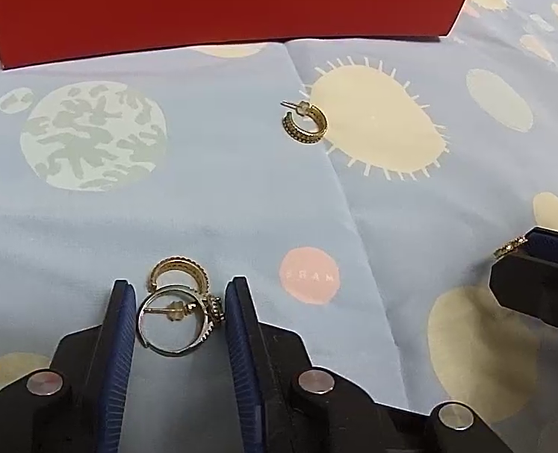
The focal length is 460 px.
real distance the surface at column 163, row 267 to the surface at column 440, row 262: 10 centimeters
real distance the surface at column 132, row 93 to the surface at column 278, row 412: 13 centimeters
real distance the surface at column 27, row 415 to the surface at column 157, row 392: 5 centimeters
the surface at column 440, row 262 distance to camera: 16 centimeters
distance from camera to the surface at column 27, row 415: 7 centimeters
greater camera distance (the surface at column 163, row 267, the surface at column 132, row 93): the surface at column 132, row 93
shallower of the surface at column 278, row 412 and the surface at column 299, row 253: the surface at column 278, row 412
